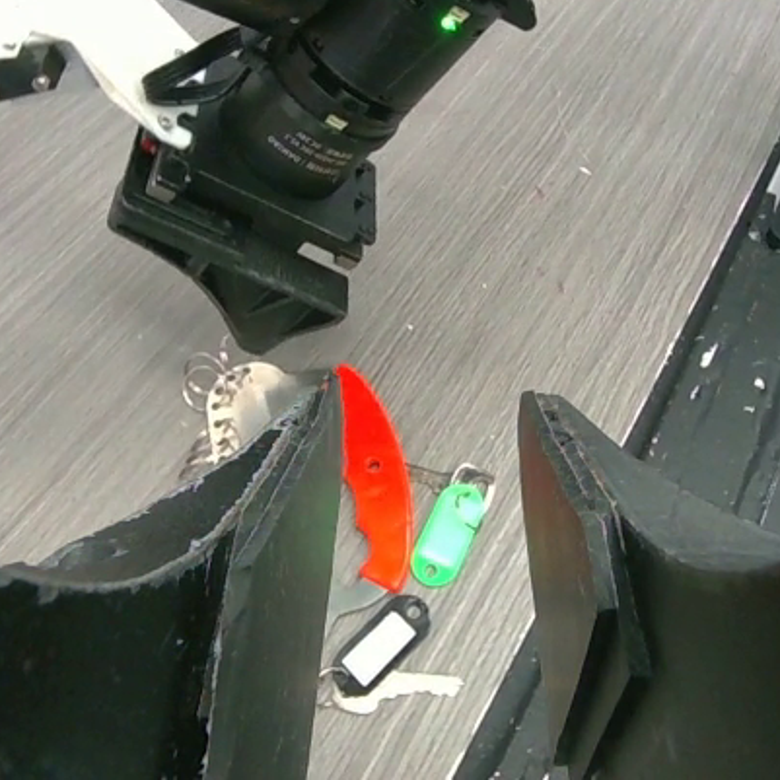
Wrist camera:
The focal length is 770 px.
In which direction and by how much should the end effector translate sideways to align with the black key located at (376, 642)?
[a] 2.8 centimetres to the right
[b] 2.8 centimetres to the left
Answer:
b
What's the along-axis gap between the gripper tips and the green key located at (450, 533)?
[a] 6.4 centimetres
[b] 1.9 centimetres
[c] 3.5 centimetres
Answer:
a
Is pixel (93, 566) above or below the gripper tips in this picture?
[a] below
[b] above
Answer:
a
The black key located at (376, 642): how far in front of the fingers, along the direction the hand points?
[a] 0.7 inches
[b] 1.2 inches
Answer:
a
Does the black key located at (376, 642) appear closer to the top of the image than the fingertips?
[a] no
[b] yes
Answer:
a
